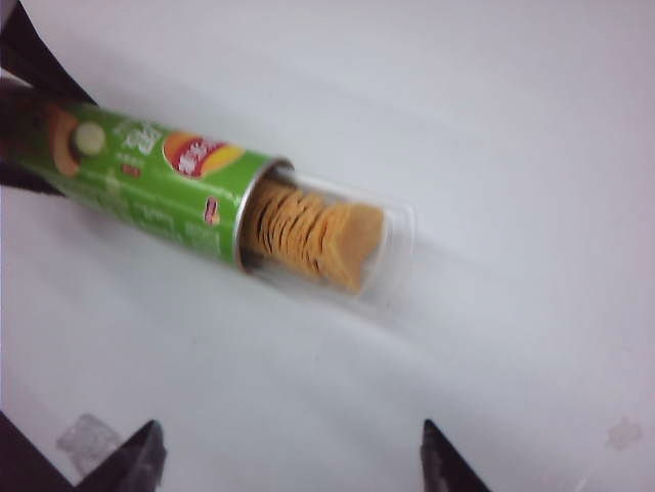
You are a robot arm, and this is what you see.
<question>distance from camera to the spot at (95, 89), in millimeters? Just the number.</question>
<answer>396</answer>
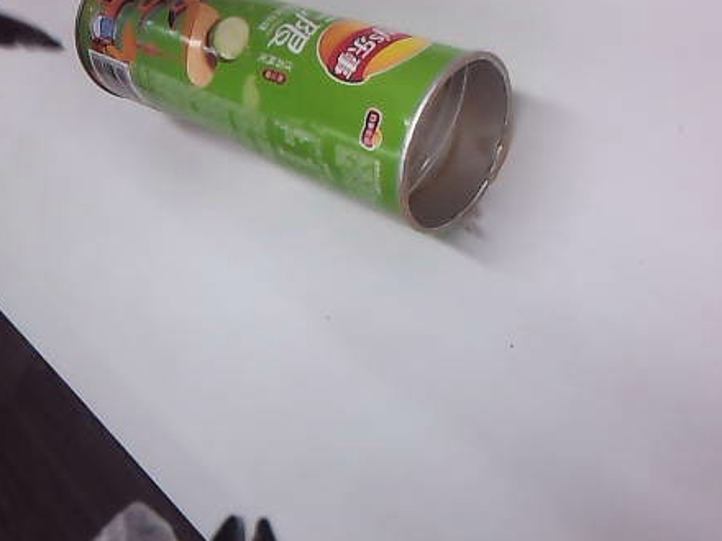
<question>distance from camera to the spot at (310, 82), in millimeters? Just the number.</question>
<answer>270</answer>
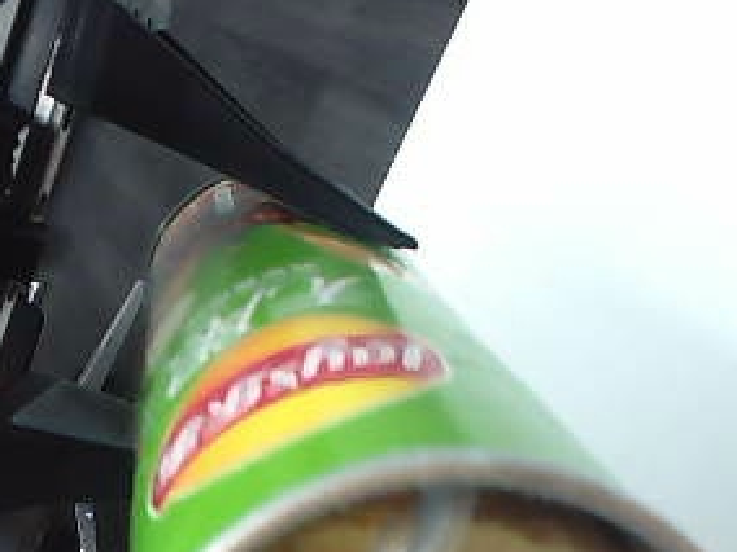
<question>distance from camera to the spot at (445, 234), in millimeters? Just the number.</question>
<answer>546</answer>
